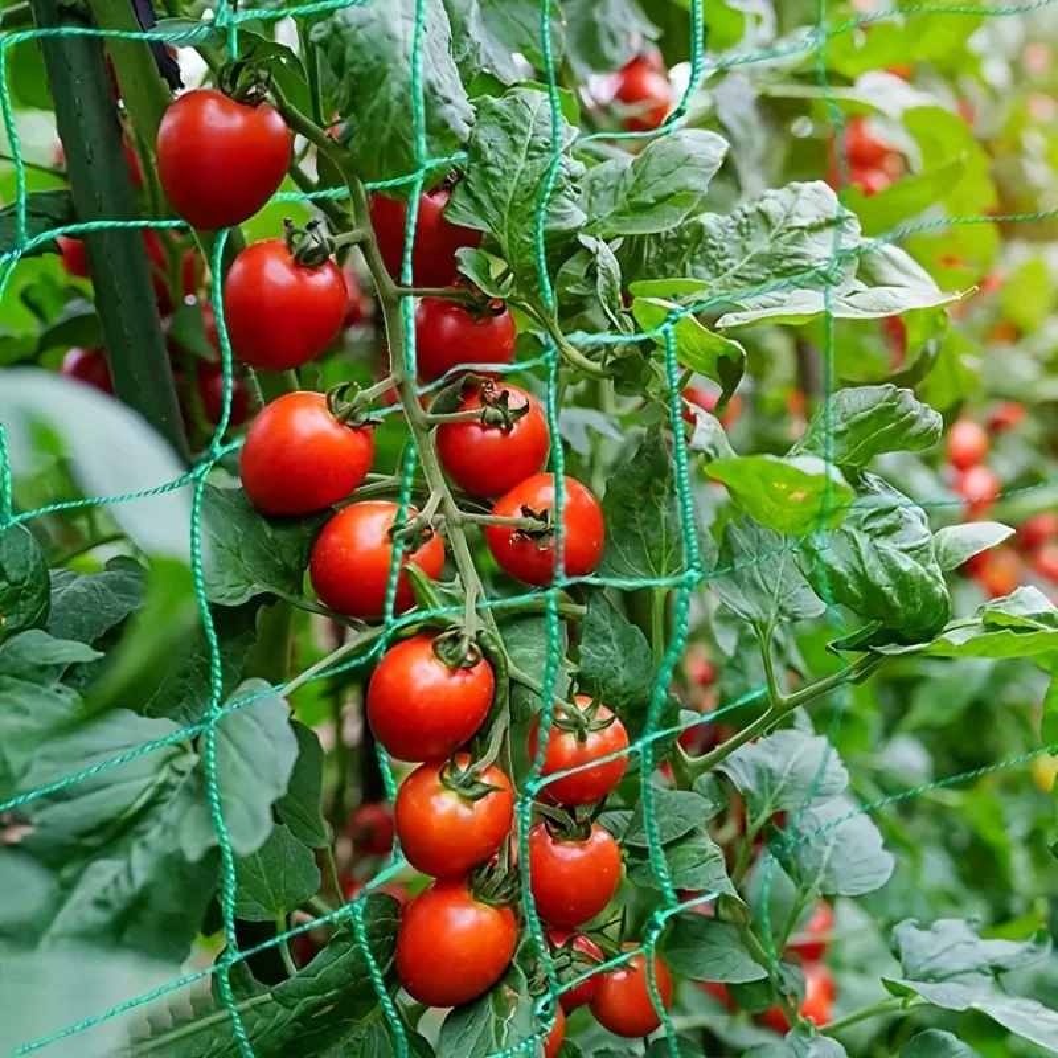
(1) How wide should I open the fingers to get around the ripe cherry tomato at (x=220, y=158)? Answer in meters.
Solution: 0.030 meters
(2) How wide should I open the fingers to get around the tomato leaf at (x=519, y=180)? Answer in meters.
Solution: 0.030 meters
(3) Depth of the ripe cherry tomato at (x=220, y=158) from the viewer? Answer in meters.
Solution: 0.406 meters
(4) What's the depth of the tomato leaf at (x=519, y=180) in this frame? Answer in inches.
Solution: 16.8 inches
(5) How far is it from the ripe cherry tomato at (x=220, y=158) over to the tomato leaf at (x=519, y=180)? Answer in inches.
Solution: 2.8 inches
